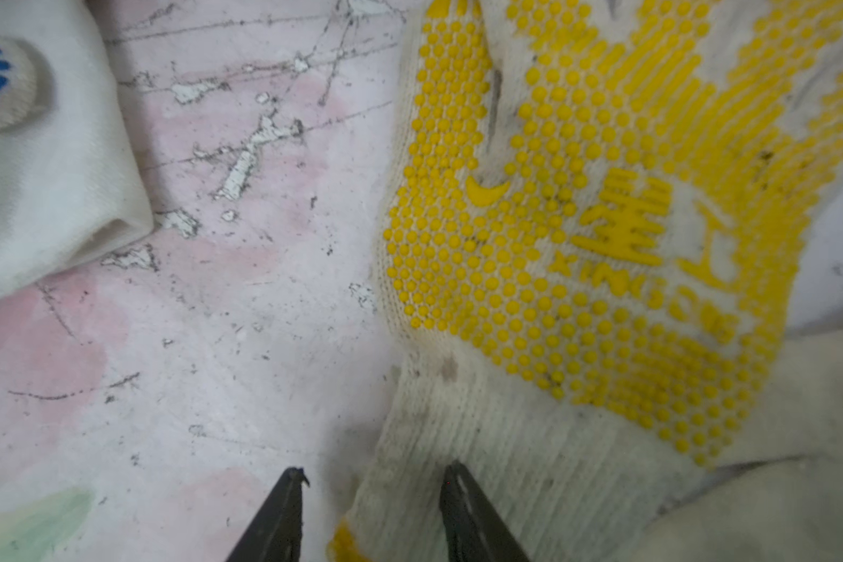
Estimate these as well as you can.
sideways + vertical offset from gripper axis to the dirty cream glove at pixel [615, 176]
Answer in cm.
Go 5.9 cm right and 7.0 cm up.
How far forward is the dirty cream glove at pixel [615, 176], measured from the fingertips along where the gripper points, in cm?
2.6 cm more.
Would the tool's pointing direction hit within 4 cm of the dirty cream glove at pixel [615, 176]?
no
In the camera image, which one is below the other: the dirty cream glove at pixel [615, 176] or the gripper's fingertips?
The gripper's fingertips appear below the dirty cream glove at pixel [615, 176] in the camera image.
